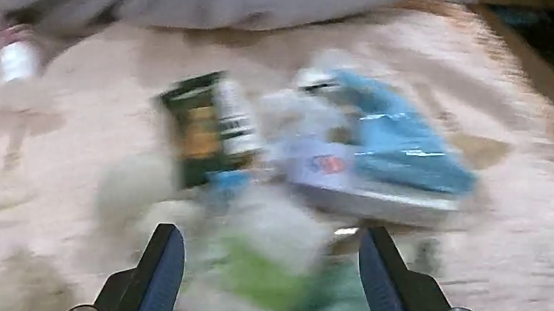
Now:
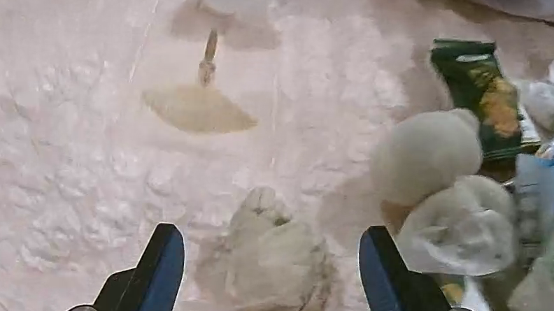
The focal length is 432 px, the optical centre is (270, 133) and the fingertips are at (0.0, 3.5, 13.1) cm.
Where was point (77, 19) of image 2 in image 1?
out of view
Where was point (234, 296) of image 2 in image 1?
out of view
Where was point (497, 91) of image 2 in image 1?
[192, 121]
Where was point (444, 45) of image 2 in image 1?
[175, 87]
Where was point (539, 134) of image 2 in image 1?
[266, 142]
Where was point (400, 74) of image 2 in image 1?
[153, 121]
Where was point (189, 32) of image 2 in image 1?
out of view
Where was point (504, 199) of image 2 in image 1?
[190, 216]
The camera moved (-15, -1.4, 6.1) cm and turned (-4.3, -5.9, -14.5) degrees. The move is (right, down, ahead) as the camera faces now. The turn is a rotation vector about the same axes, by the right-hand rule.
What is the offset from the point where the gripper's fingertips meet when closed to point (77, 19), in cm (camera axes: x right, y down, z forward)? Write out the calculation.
In image 1: out of view, so can't triangulate
Estimated depth ≈ 31.3 cm
Right of the camera ≈ -15.4 cm
Down from the camera ≈ -9.1 cm
Offset = (right, down, depth) − fingertips = (-15.4, -9.1, 31.3) − (0.0, 3.5, 13.1) = (-15.4, -12.6, 18.2) cm
Between the fingers? no
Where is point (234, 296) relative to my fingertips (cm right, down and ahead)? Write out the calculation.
In image 1: out of view, so can't triangulate
Estimated depth ≈ 17.0 cm
Right of the camera ≈ -1.5 cm
Down from the camera ≈ 6.8 cm
Offset = (right, down, depth) − fingertips = (-1.5, 6.8, 17.0) − (0.0, 3.5, 13.1) = (-1.5, 3.3, 3.9) cm
Between the fingers? no
